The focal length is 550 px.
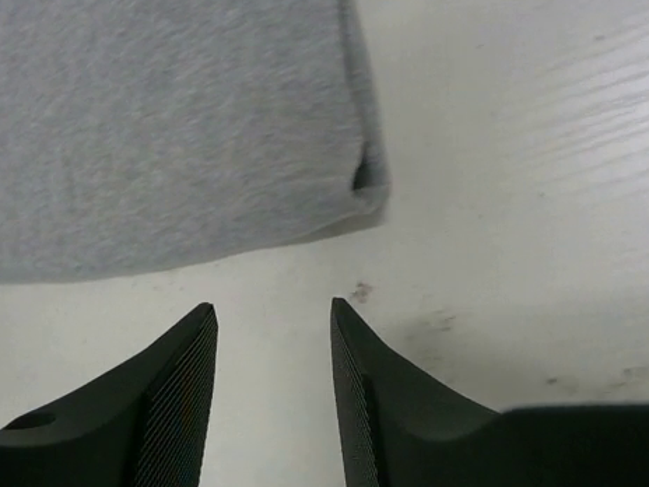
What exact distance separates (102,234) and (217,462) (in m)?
0.125

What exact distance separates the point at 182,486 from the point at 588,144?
5.48 inches

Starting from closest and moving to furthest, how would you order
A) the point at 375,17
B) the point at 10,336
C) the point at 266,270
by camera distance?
the point at 375,17 < the point at 266,270 < the point at 10,336

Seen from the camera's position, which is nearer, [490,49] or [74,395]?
[74,395]

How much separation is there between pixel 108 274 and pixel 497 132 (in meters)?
0.198

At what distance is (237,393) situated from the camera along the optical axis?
0.230 meters

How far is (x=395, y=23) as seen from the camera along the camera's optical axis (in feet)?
0.627

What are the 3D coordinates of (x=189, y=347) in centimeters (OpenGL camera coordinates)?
(-2.7, -2.1, -10.8)

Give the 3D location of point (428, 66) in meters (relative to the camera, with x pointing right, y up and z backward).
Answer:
(0.035, 0.059, -0.185)

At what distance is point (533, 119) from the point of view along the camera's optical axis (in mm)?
168

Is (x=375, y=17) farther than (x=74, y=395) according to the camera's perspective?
Yes

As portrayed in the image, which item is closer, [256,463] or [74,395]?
[74,395]

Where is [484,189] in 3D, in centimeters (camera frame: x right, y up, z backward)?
(5.0, 1.7, -17.6)

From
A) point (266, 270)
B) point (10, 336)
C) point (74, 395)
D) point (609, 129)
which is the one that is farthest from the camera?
point (10, 336)

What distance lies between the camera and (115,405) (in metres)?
0.079

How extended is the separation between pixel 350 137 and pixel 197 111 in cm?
7.8

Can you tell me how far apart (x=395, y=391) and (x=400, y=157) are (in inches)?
4.66

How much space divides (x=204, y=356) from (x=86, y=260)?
186 mm

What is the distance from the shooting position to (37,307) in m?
0.309

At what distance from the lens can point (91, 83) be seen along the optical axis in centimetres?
28.0

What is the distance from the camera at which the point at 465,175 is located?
0.179 m

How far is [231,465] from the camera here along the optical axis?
0.233m

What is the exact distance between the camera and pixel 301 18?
21.1cm
